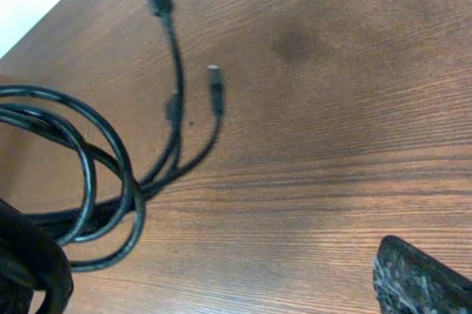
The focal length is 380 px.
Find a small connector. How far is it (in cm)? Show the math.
Location: (215, 73)
Edges: (214, 64), (219, 116)
Size in the image = √((219 − 214)² + (116 − 64)²) = 52 px
True size ≈ 5.2 cm
Depth = focal length × true size / size in the image = 380 × 5.2 / 52 = 38.0 cm
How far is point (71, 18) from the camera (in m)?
0.667
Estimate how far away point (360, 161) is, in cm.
25.7
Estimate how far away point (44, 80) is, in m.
0.708
